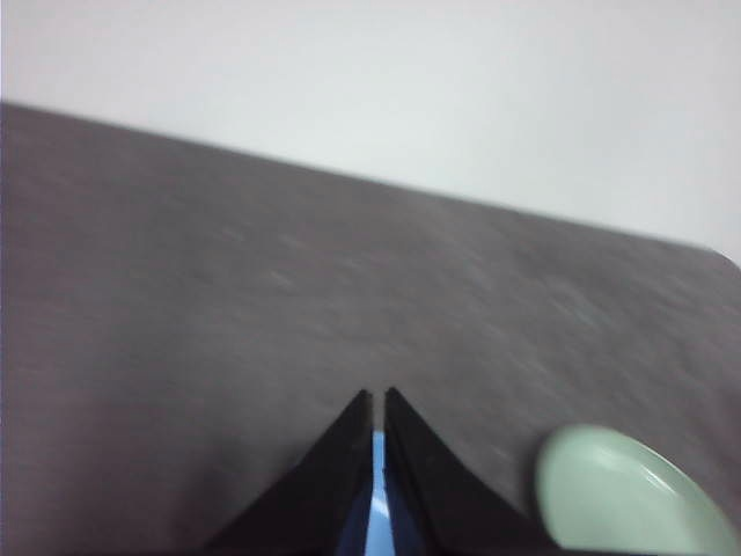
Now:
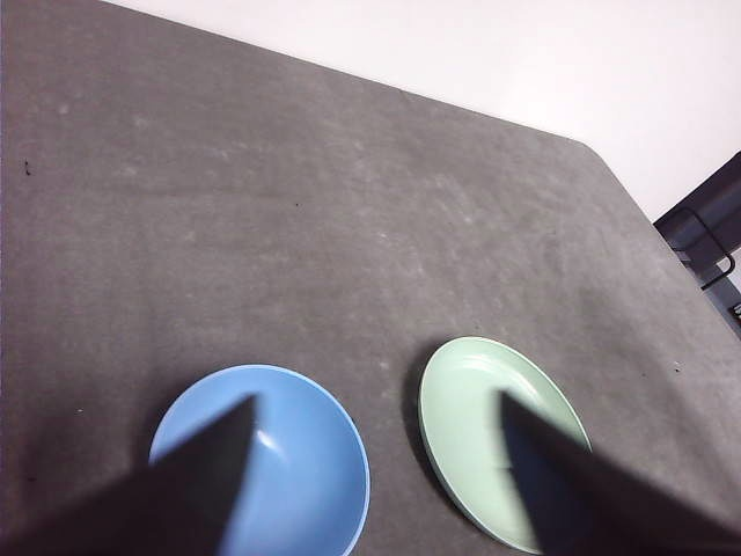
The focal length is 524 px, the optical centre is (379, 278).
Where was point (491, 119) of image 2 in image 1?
[608, 230]
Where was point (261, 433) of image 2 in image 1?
[382, 504]
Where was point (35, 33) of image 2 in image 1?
[217, 181]
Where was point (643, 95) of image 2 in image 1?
out of view
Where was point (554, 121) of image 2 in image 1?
[678, 228]
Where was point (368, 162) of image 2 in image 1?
[483, 270]
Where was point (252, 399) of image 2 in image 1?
[375, 467]
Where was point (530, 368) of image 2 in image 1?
[668, 470]
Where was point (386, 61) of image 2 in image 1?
[498, 185]
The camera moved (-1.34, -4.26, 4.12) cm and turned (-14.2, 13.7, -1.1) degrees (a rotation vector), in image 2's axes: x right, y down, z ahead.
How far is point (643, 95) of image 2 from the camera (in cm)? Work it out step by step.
Same point in image 1: out of view, so can't triangulate
Depth ≈ 107.8 cm
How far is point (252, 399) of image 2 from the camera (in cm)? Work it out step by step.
Same point in image 1: (375, 467)
Lens distortion: small
With the camera's turn undone = (375, 467) rotated by (14.2, -13.7, 1.1) degrees = (248, 331)
Parallax in y = 331 − 399 = -68 px
Pixels from centre = 331 − 278 = 53 px
Depth = (focal length × move down − pixels from centre × move ahead) ÷ parallax = (524 × (-4.26) − 53 × 4.12) ÷ (-68) = (-2232.24 − 218.36) ÷ (-68) = -2450.6 ÷ (-68) = 36.0 cm
